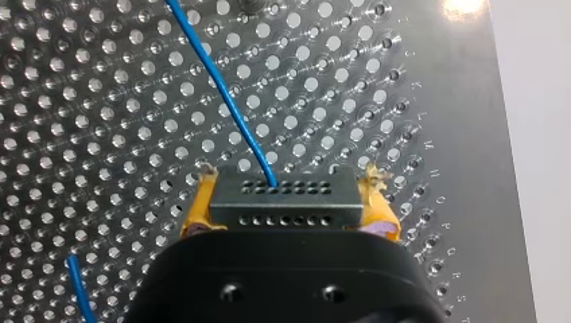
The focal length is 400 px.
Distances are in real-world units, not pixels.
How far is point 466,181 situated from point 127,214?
0.810ft

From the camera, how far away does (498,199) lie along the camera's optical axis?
0.972ft

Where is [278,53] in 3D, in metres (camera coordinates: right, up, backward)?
(-0.006, 0.076, -0.258)

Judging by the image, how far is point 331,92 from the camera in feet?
0.871

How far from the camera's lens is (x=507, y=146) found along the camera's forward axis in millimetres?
282

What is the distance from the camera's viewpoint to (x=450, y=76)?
263mm

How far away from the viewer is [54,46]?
267mm

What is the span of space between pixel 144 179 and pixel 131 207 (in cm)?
2.6

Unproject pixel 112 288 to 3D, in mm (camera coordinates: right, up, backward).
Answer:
(-137, -91, -320)

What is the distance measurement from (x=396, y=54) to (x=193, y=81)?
13.2 centimetres

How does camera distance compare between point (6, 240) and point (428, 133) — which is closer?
point (428, 133)

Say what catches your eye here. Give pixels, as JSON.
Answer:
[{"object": "dark connector", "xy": [283, 198]}, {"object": "blue cable", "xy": [222, 88]}]

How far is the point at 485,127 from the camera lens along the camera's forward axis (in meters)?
0.278

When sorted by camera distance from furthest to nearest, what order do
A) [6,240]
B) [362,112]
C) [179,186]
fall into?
[6,240], [179,186], [362,112]

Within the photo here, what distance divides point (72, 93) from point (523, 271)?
355mm

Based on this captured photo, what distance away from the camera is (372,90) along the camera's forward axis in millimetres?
263

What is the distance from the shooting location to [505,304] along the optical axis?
32.6cm
